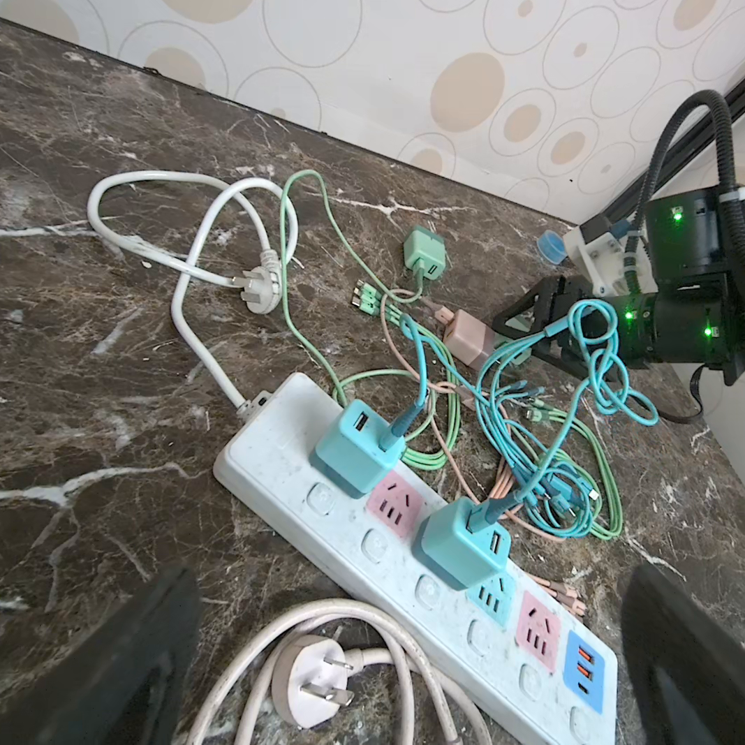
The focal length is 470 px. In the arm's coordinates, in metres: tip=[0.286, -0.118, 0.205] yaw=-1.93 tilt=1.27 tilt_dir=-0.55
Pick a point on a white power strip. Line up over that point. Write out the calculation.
White power strip: pixel (267, 443)
Spot straight below the gripper: (181, 710)
Error right in the picture ≈ 0.006 m
Error up in the picture ≈ 0.114 m
Picture right, in the arm's axes = (cos(yaw), sin(yaw)) = (cos(-1.93), sin(-1.93)) = (-0.352, -0.936)
Picture up, in the arm's axes = (-sin(yaw), cos(yaw)) = (0.936, -0.352)
Move = error right × picture right + error up × picture up = 0.006 × (-0.352, -0.936) + 0.114 × (0.936, -0.352) = (0.105, -0.046) m
Goal = tip + move = (0.286, -0.118) + (0.105, -0.046) = (0.391, -0.164) m
Distance to move = √(0.105² + (-0.046)²) = 0.115 m
Lined up already (within 0.02 m)? 0.115 ≥ 0.02, so no
